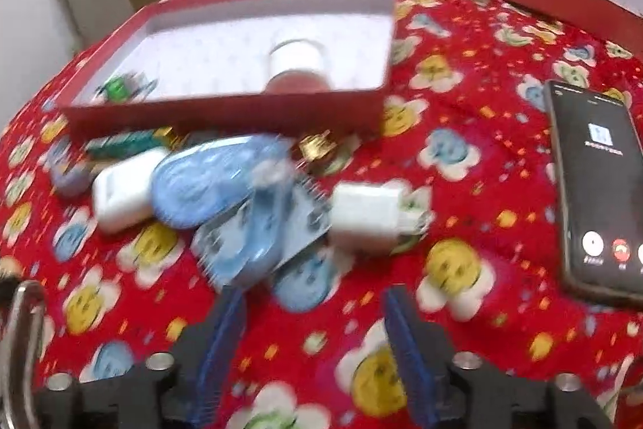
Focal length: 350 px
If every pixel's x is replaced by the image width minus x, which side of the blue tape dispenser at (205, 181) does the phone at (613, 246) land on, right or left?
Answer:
left
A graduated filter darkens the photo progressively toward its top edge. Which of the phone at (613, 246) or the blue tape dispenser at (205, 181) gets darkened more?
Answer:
the blue tape dispenser
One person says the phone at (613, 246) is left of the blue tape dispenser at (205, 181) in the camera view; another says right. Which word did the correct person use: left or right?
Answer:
right
